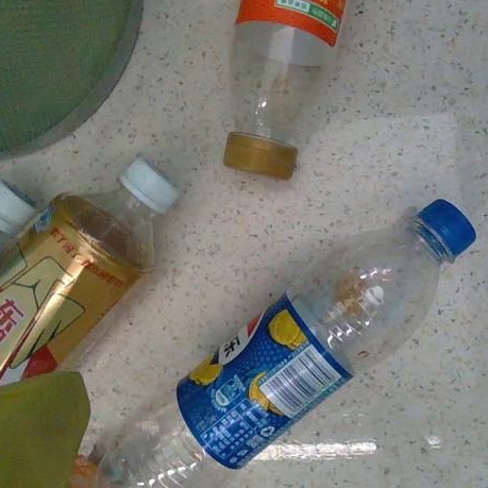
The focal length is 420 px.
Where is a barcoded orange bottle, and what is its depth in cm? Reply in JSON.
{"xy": [289, 19], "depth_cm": 20.1}
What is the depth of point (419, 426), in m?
0.249
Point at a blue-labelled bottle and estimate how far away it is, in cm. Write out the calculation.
Location: (360, 301)
Edge pixels: (255, 318), (321, 401)
Size in pixels = sqrt((321 - 255)^2 + (401 - 318)^2) = 106 px
Physical size: about 5.2 cm
Depth = focal length * physical size / size in pixels = 420 * 5.2 / 106 = 20.6 cm
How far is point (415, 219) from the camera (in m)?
0.217
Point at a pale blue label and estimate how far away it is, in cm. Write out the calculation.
Location: (273, 371)
Edge pixels: (194, 436), (315, 337)
Size in pixels = sqrt((315 - 194)^2 + (436 - 337)^2) = 156 px
Physical size: about 7.5 cm
Depth = focal length * physical size / size in pixels = 420 * 7.5 / 156 = 20.2 cm
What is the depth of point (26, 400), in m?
0.075
